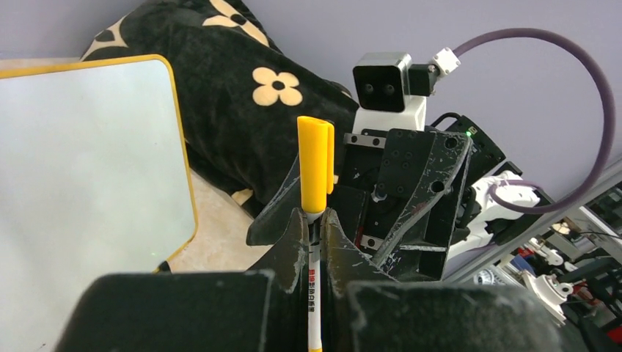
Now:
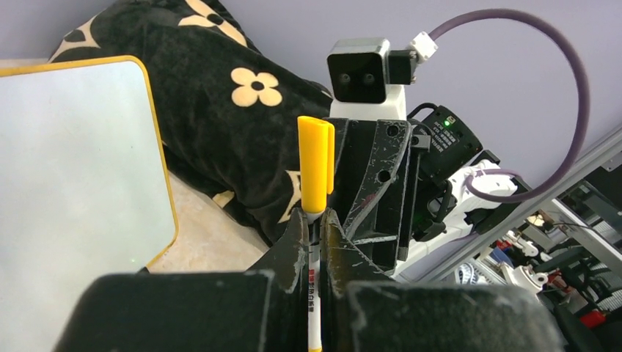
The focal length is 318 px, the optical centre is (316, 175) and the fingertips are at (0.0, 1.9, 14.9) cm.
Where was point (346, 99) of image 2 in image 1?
[370, 107]
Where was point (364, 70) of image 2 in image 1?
[385, 81]
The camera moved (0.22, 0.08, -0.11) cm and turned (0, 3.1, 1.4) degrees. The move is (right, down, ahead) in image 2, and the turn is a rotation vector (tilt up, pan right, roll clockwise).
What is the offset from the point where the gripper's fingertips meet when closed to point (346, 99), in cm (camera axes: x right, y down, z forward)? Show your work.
In image 1: (370, 107)
Lens distortion: small
With the camera's turn undone = (370, 107) rotated by (0, -3.1, -1.4) degrees = (351, 106)
Shift in y = 106 - 99 = 7 px, too small to triangulate
Depth ≈ 24.4 cm
Right of the camera = (x - centre x) · depth / focal length = (346 - 316) · 24.4 / 318 = 2.3 cm
Down from the camera = (y - centre y) · depth / focal length = (99 - 175) · 24.4 / 318 = -5.8 cm
From the fingertips = (right, down, depth) - fingertips = (2.3, -5.8, 24.4) - (0.0, 1.9, 14.9) = (2.3, -7.7, 9.5) cm
Is that point where the fingertips would close? no
